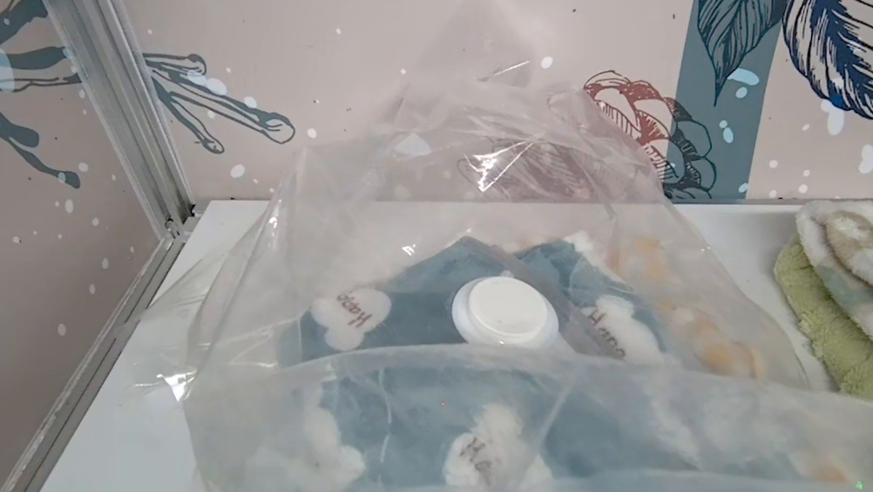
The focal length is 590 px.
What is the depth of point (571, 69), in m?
0.572
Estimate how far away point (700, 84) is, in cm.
57.1
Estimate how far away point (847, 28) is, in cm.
53.3
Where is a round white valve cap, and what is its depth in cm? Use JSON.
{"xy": [502, 312], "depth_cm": 36.9}
